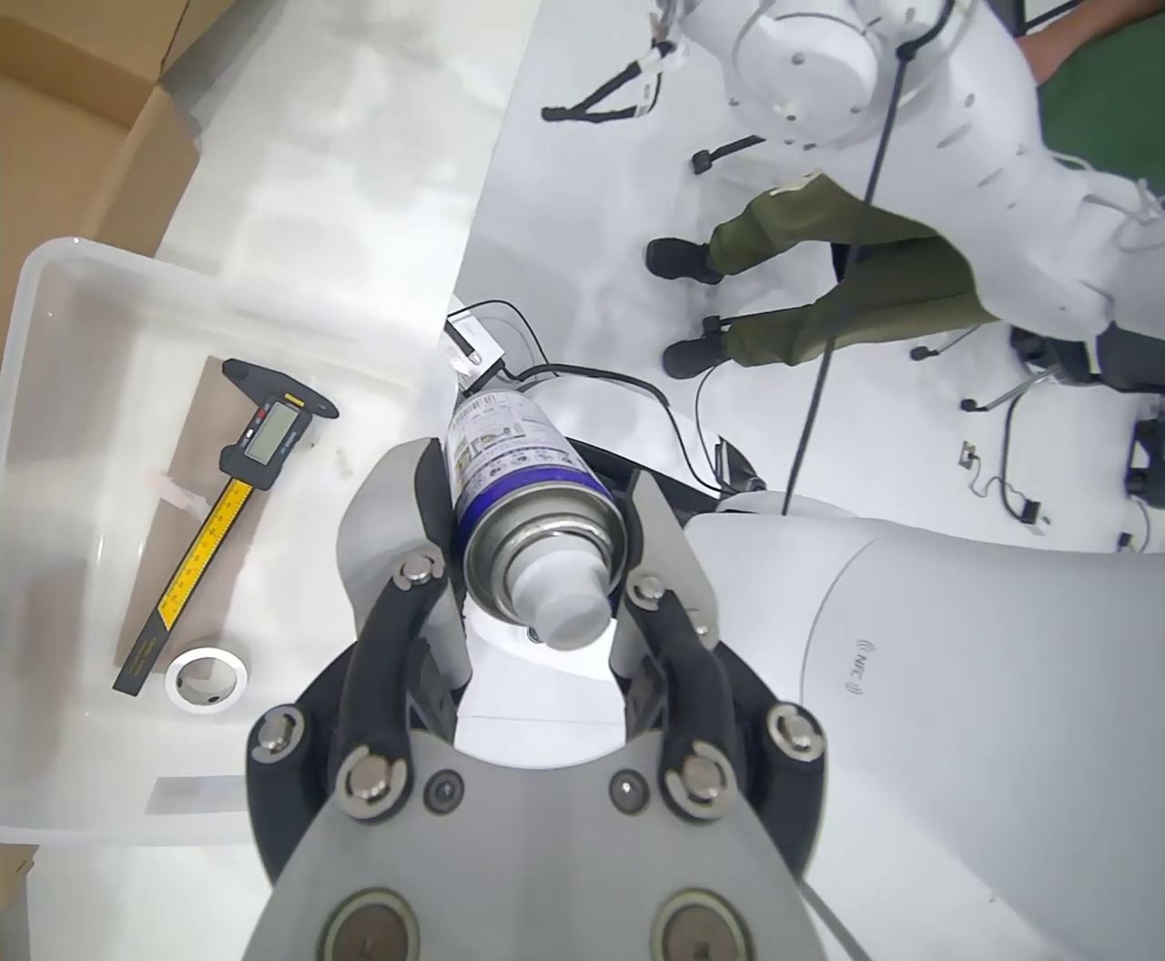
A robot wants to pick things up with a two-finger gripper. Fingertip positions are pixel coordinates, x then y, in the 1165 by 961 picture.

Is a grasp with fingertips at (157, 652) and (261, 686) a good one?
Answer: Yes

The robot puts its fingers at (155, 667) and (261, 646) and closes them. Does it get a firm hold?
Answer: Yes

